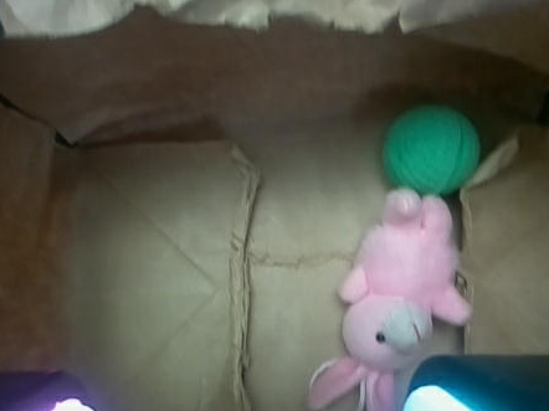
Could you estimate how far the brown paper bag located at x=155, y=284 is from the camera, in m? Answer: 0.200m.
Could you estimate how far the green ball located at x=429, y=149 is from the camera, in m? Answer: 0.165m.
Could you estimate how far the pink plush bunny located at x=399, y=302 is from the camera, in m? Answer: 0.164m.
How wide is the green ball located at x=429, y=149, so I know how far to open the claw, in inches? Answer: 1.5in.
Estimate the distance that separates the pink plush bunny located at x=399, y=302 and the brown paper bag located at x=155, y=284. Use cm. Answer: 11.1cm.
